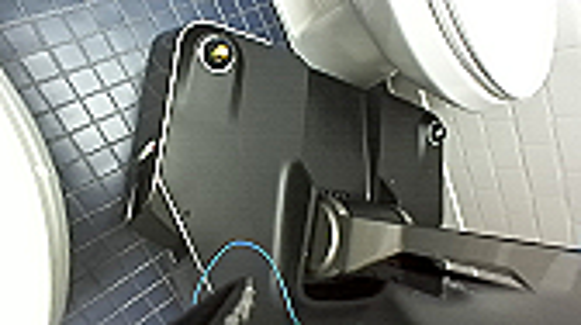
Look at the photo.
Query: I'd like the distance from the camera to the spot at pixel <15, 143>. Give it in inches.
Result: 8.9
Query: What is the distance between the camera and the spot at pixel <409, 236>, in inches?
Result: 14.5
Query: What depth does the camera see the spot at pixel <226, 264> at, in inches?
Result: 17.0
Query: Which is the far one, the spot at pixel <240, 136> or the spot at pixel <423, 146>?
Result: spot at pixel <423, 146>
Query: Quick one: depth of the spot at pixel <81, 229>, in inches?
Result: 24.1
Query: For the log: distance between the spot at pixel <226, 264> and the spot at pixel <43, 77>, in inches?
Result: 19.6
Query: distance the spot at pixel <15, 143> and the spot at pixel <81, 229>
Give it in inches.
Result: 18.0
